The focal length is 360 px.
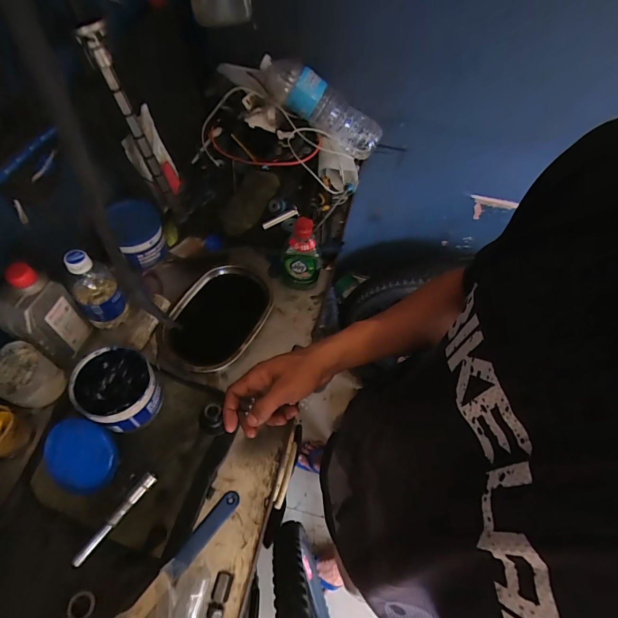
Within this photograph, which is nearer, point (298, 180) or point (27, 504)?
point (27, 504)

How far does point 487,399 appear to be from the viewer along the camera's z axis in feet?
0.78

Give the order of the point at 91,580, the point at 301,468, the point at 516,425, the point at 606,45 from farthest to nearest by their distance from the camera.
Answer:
1. the point at 301,468
2. the point at 606,45
3. the point at 91,580
4. the point at 516,425

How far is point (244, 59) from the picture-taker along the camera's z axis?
2.585ft

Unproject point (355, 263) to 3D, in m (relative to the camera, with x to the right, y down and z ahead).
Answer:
(0.168, -0.162, 1.294)

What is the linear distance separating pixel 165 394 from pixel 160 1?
67.1cm

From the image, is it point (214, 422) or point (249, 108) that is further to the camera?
point (249, 108)

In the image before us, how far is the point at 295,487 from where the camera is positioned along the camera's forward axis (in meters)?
1.28

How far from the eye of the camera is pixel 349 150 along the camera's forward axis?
0.88m

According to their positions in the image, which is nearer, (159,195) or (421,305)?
(421,305)

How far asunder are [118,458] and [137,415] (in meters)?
0.07

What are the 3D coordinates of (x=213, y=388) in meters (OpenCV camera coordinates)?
(-0.155, 0.129, 0.586)

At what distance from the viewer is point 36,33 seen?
44.5 centimetres

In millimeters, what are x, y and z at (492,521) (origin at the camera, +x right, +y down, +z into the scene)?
(109, 126, 214)

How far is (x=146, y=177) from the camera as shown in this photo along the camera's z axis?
0.63 metres

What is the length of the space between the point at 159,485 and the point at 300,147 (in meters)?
0.72

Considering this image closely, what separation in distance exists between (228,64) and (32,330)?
0.69 meters

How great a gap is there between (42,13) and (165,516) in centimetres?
64.8

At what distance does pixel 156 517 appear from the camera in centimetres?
48.7

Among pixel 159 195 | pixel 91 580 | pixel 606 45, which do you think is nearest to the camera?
pixel 91 580

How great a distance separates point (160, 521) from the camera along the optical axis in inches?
19.11

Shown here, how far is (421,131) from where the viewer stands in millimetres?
897

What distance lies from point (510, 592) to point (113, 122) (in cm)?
70.0
